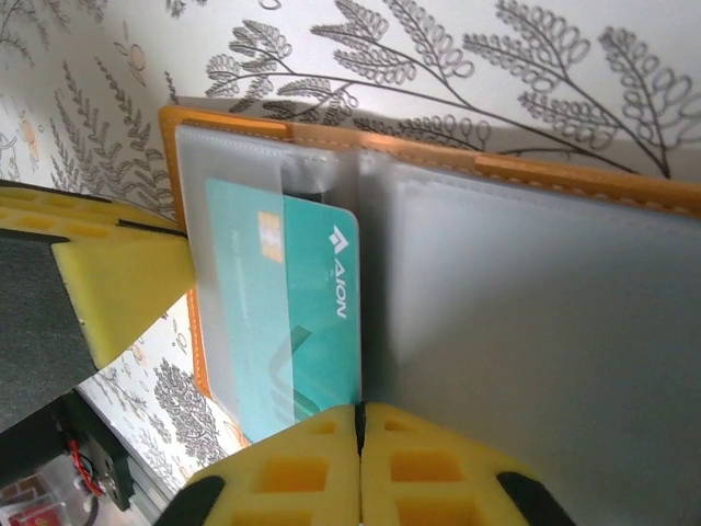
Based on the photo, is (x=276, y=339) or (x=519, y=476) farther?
(x=276, y=339)

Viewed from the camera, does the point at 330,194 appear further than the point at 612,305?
Yes

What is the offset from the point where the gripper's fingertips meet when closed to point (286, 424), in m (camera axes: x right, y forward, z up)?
(-0.019, 0.020, -0.007)

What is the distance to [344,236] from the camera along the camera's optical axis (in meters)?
0.080

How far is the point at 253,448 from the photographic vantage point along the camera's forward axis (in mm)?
71

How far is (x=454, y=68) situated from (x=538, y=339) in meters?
0.047

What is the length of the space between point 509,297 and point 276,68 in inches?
2.77

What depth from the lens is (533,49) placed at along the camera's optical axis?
63 millimetres

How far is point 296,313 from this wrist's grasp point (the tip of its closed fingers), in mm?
28

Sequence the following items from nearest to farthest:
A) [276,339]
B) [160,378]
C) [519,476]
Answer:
[519,476]
[276,339]
[160,378]

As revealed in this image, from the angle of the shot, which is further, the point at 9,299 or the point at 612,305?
the point at 9,299

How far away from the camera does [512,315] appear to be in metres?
0.072

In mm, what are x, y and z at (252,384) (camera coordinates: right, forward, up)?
(-29, 122, -35)

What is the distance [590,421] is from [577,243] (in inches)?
1.19

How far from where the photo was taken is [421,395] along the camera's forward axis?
0.089m

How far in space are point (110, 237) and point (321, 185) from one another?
0.067m

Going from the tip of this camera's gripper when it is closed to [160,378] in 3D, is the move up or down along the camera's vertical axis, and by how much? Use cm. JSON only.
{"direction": "down", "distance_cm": 2.0}

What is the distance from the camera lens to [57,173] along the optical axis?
0.204 meters

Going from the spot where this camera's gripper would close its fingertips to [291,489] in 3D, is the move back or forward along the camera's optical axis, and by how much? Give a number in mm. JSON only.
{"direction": "back", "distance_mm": 23}

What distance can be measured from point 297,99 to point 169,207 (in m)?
0.075

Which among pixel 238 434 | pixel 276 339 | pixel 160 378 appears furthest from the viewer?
pixel 160 378

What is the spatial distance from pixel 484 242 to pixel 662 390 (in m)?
0.033

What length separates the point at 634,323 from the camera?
0.062 m

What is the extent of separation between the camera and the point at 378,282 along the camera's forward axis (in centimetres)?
8.8

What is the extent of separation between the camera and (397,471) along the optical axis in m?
0.071

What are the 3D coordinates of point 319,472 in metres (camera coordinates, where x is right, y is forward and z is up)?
(-0.006, 0.070, -0.035)

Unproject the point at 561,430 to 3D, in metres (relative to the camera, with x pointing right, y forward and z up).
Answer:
(0.036, 0.074, -0.029)
